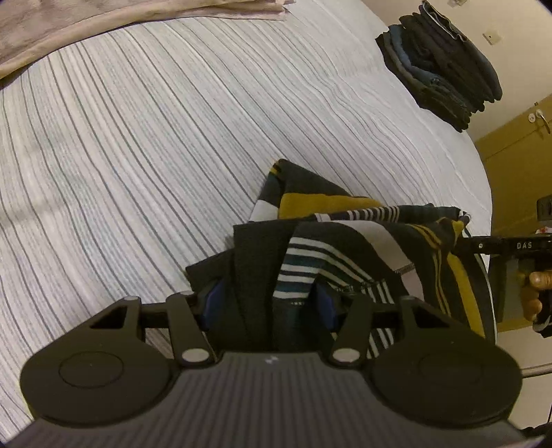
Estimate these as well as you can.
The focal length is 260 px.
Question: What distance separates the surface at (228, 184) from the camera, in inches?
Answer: 7.3 in

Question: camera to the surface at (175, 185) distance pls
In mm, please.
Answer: 166 mm

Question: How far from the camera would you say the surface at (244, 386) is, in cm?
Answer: 4.9 cm

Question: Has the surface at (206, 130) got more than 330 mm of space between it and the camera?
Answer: No

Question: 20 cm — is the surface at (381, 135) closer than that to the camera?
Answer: No

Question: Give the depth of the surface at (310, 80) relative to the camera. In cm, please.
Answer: 28.8 cm

